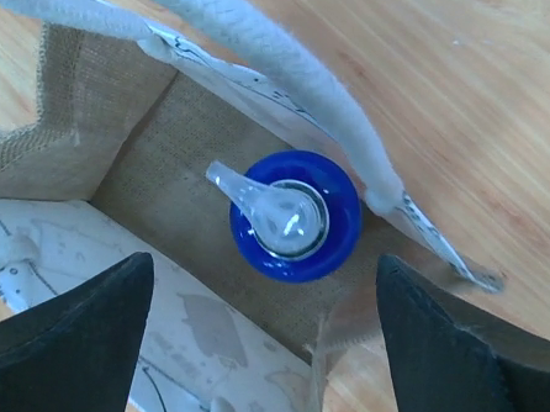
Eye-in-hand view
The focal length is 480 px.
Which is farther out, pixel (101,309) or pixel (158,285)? pixel (158,285)
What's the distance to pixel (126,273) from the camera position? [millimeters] around 128 mm
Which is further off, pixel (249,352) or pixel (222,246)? pixel (222,246)
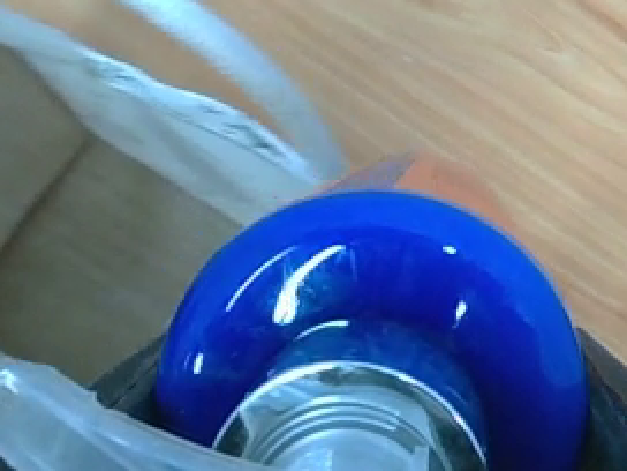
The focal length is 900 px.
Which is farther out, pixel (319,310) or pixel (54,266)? pixel (54,266)
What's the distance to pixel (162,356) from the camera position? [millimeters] around 120 mm
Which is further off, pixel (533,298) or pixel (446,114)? pixel (446,114)
